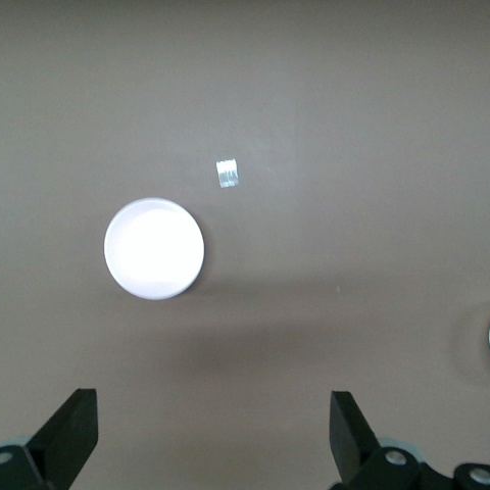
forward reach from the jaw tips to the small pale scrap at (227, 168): 356 millimetres
